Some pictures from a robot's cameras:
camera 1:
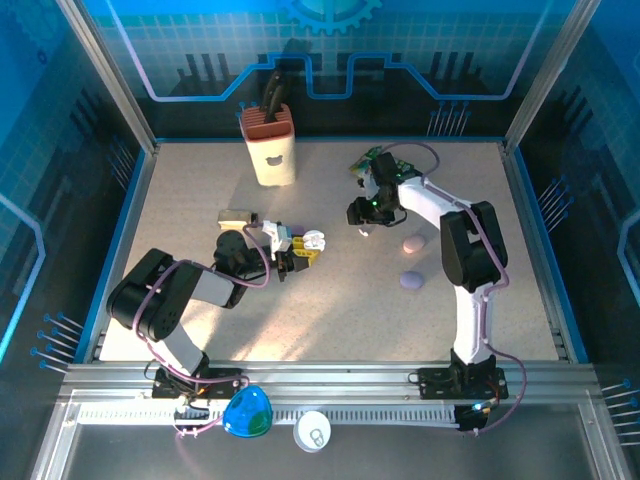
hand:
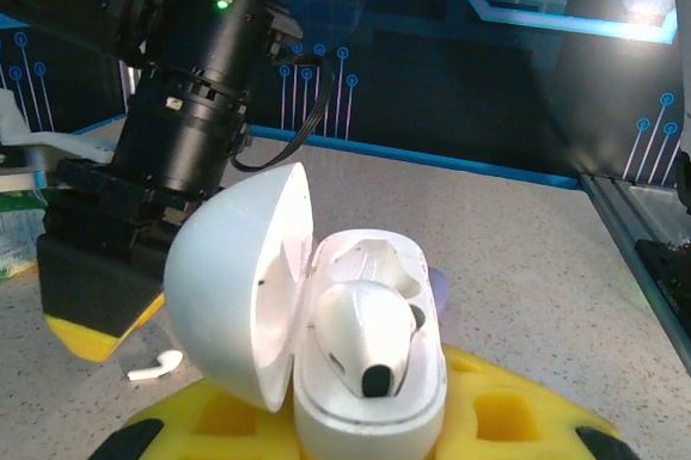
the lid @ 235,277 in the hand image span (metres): 0.030
